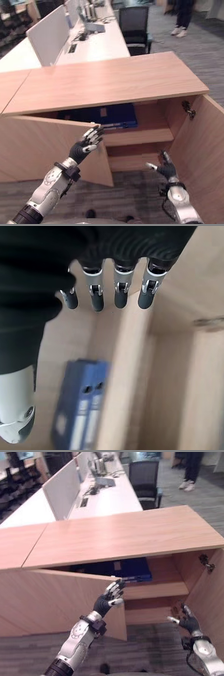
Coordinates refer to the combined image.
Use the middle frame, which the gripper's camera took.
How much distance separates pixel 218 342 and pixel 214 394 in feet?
0.62

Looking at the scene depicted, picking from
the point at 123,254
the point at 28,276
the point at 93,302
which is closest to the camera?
the point at 28,276

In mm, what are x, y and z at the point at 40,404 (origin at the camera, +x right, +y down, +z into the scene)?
(-244, 228, 512)

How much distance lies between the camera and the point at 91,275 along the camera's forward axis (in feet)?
0.41

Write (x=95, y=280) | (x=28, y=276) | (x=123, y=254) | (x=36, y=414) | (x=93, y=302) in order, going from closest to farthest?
(x=28, y=276) < (x=123, y=254) < (x=95, y=280) < (x=93, y=302) < (x=36, y=414)

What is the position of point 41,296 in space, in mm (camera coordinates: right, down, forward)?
(-25, -15, 55)

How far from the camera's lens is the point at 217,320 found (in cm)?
58.3

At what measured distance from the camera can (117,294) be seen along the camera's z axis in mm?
173

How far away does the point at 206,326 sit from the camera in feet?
2.04

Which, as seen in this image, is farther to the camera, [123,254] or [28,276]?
[123,254]

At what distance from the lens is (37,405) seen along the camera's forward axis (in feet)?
1.68

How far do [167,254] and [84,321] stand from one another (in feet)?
1.74

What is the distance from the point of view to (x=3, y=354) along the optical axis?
0.160 ft

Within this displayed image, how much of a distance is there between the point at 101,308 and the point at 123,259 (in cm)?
11.6

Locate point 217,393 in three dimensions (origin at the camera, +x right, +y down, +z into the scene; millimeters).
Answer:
(372, 199, 621)

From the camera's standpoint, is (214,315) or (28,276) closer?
(28,276)

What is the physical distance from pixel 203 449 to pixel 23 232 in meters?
0.76

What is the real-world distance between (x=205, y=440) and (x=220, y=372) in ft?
0.80

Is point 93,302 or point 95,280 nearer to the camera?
point 95,280

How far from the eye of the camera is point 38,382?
514 mm

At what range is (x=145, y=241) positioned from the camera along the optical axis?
70mm

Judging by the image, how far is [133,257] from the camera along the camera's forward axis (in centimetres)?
7.8

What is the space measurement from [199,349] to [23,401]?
68.2cm
